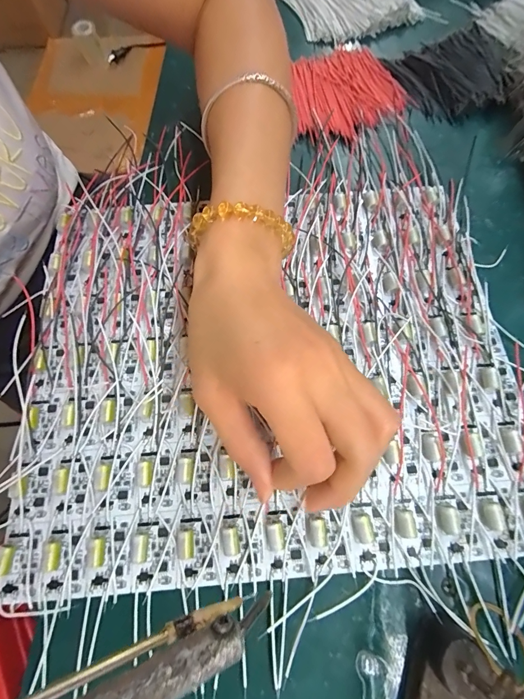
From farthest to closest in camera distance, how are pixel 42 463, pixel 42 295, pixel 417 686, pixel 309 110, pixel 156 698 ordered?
pixel 309 110 → pixel 42 295 → pixel 42 463 → pixel 417 686 → pixel 156 698

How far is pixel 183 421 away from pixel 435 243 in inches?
8.13

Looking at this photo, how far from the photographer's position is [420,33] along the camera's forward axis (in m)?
0.328

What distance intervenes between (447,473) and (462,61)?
1.141 feet

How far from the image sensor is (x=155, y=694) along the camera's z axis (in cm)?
9.9

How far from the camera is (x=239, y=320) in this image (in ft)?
0.470

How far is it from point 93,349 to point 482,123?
1.131 feet

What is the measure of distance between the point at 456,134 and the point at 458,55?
0.281ft

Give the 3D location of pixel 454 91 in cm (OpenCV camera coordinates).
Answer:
(16.4, -22.0, 27.8)

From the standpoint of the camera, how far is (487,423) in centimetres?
18.9

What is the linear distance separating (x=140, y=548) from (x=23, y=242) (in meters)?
0.217

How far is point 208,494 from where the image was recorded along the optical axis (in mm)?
181

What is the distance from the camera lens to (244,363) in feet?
0.439

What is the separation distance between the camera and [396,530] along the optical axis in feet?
0.563

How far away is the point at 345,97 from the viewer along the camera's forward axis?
284 mm

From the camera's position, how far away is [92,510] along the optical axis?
0.586ft

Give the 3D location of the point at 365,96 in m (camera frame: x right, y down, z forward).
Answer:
(0.090, -0.221, 0.285)

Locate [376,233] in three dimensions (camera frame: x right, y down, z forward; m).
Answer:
(0.080, -0.081, 0.230)

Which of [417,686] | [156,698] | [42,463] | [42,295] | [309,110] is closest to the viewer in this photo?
[156,698]

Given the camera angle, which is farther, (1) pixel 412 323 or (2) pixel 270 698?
(1) pixel 412 323

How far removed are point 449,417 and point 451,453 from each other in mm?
20

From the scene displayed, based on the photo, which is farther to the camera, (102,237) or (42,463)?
(102,237)

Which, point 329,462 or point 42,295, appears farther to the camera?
point 42,295
